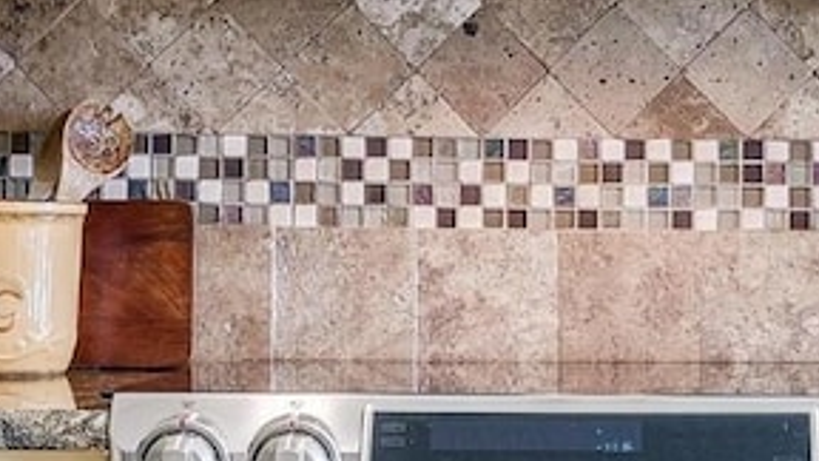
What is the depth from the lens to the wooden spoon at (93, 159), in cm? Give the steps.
Opposite edges: (85, 101), (85, 205)
Actual size parallel to the image plane ≈ 11.8 cm
Apparent size = 205 − 101 = 104 px
Focal length ≈ 1920 px
Depth = focal length × actual size / apparent size = 1920 × 11.8 / 104 = 217.8 cm
